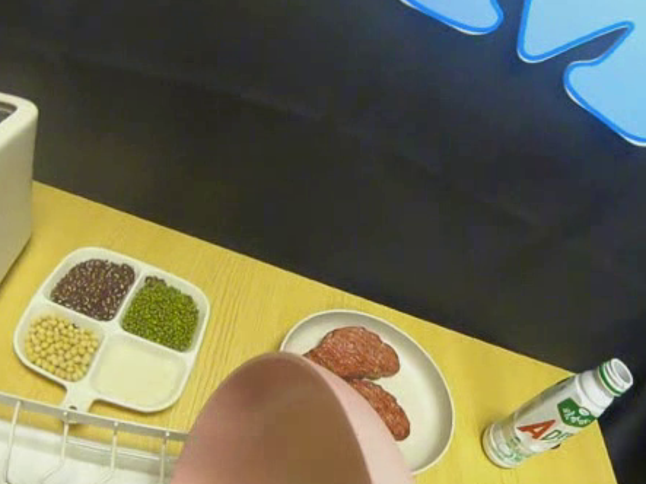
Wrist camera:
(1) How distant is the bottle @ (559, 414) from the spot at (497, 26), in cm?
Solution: approx 44.8 centimeters
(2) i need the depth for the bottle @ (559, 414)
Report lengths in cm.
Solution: That's 39.2 centimeters.
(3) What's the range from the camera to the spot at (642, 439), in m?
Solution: Maybe 0.705 meters.
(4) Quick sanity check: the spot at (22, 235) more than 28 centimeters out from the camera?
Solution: yep
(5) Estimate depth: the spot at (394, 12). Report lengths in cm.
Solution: It's 40.9 centimeters away.
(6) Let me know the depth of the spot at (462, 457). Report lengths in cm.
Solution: 45.3 centimeters or so.
